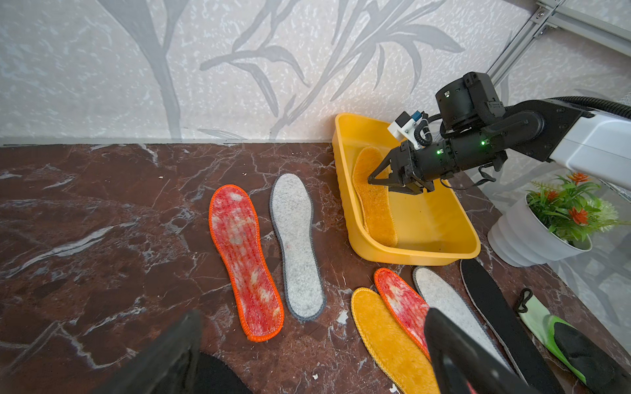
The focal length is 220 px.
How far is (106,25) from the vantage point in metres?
0.311

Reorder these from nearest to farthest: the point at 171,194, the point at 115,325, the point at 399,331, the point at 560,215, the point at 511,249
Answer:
the point at 115,325 → the point at 399,331 → the point at 171,194 → the point at 560,215 → the point at 511,249

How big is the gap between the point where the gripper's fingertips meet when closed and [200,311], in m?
0.250

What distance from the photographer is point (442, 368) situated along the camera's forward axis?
82mm

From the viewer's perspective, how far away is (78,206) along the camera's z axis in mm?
313

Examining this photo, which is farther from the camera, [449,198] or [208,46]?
[449,198]

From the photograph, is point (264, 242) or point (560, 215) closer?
point (264, 242)

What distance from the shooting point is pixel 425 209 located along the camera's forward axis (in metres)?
0.512

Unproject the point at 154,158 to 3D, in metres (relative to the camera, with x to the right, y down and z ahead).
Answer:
(-0.287, -0.063, 0.398)

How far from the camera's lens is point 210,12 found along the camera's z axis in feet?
1.116

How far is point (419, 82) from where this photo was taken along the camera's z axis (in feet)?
1.933

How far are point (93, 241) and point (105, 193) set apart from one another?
3.05 inches

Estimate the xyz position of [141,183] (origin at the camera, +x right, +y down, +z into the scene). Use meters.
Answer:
(-0.283, -0.018, 0.360)

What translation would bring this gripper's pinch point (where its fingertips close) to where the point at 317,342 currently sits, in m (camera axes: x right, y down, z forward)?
(0.005, 0.134, 0.201)

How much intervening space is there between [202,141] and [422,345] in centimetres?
52.5

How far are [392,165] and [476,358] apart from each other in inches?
14.28

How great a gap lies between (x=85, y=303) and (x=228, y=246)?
16.1 centimetres

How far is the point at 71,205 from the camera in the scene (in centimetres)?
31.1

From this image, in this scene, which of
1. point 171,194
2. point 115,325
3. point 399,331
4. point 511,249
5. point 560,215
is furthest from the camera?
point 511,249

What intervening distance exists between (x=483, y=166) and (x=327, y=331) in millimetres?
326

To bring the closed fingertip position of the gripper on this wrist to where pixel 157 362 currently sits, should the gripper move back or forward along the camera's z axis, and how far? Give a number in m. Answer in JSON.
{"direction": "back", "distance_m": 0.025}

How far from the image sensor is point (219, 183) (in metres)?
0.403

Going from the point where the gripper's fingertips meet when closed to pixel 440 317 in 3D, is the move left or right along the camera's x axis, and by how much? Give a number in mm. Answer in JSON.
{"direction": "right", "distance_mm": 48}

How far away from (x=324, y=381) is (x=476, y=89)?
42.2cm

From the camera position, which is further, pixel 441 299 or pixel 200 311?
pixel 441 299

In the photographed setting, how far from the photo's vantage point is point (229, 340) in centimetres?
27.0

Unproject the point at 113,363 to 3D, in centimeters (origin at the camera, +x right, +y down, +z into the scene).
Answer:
(-21.1, 16.5, 23.1)
